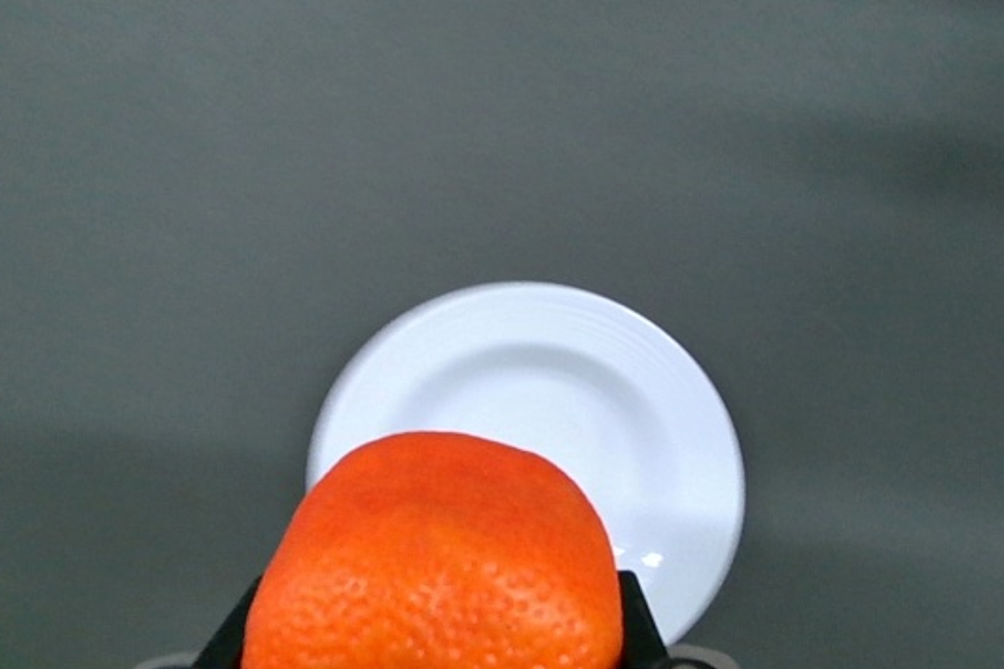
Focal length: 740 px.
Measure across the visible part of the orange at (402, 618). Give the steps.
True size ~ 6.2 cm
Edges: (249, 618), (620, 618)
Apparent size = 620 - 249 = 371 px
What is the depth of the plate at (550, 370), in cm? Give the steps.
True size ~ 21.2 cm
Edges: (360, 351), (742, 515)
Apparent size = sqrt((742 - 360)**2 + (515 - 351)**2) = 416 px
Depth = focal length * true size / apparent size = 740 * 21.2 / 416 = 37.7 cm
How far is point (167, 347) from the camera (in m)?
0.406
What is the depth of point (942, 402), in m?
0.394
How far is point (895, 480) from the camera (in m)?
0.401
